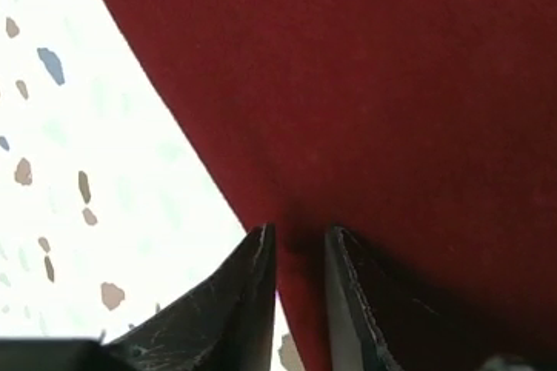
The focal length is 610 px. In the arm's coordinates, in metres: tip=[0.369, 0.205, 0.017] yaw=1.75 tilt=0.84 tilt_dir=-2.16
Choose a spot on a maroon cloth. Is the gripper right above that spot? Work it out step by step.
Maroon cloth: at (470, 26)
Where the gripper would land: (305, 238)
Offset right in the picture ~ 0.039 m
Offset up in the picture ~ 0.054 m
Picture right, in the arm's axes = (cos(yaw), sin(yaw)) = (cos(1.75), sin(1.75)) = (-0.178, 0.984)
Picture up, in the arm's axes = (-sin(yaw), cos(yaw)) = (-0.984, -0.178)
Move = offset right * picture right + offset up * picture up = 0.039 * (-0.178, 0.984) + 0.054 * (-0.984, -0.178) = (-0.060, 0.029) m
New position = tip + move = (0.369, 0.205) + (-0.060, 0.029) = (0.309, 0.234) m
Length of the move = sqrt((-0.060)**2 + 0.029**2) = 0.067 m
Lined up (within 0.02 m)? 0.067 >= 0.02, so no
